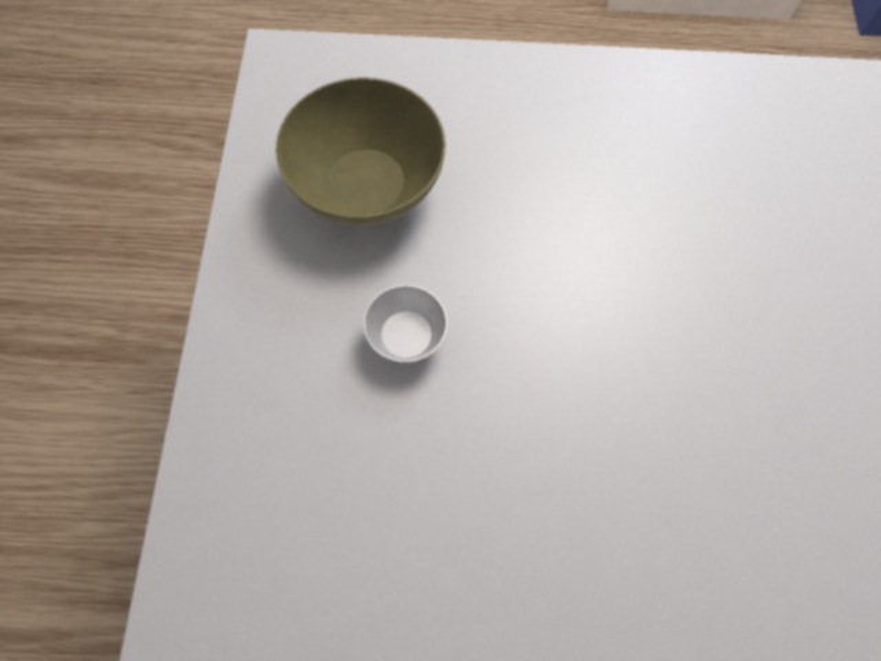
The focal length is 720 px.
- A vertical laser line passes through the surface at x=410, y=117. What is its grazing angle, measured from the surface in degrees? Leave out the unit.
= 29
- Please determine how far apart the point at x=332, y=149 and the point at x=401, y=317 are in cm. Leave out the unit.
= 26.7
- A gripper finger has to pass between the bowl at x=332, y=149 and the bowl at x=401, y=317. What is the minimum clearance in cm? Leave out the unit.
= 8.3
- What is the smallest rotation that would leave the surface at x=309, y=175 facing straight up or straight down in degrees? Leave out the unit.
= 45
